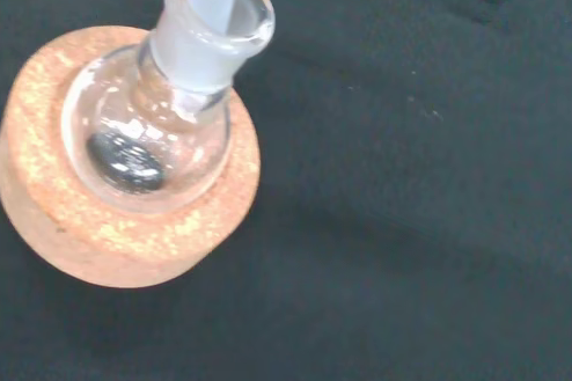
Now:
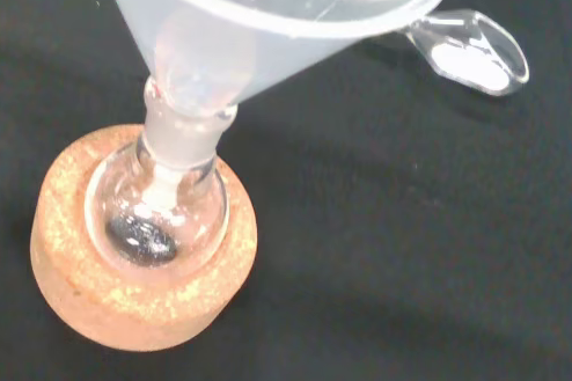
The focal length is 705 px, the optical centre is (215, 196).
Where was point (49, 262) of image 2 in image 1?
[24, 193]
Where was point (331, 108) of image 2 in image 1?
[324, 6]
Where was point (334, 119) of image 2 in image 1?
[327, 20]
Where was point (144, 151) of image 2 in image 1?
[140, 61]
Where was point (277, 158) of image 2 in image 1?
[268, 64]
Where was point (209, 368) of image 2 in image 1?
[204, 303]
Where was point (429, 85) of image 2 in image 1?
out of view
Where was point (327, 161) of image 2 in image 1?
[321, 68]
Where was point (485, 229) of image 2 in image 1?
[483, 141]
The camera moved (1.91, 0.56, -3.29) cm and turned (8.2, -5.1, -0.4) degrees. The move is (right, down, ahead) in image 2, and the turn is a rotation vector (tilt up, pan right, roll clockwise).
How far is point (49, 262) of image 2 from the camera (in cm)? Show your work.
Same point in image 1: (24, 193)
Lens distortion: small
With the camera's turn undone = (24, 193) rotated by (-8.2, 5.1, 0.4) degrees = (88, 293)
Shift in x = 88 - 49 = 39 px
Pixels from centre = 88 - 215 = -127 px
Depth = (focal length · move right - pixels from centre · move ahead) / shift = (705 · 1.91 - (-127) · (-3.29)) / 39 = (1346.55 - 417.83) / 39 = 928.72 / 39 = 23.8 cm
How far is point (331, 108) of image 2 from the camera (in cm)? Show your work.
Same point in image 1: (324, 6)
Lens distortion: small
With the camera's turn undone = (324, 6) rotated by (-8.2, 5.1, 0.4) degrees = (386, 110)
Shift in x = 386 - 331 = 55 px
Pixels from centre = 386 - 215 = 171 px
Depth = (focal length · move right - pixels from centre · move ahead) / shift = (705 · 1.91 - 171 · (-3.29)) / 55 = (1346.55 - (-562.59)) / 55 = 1909.14 / 55 = 34.7 cm
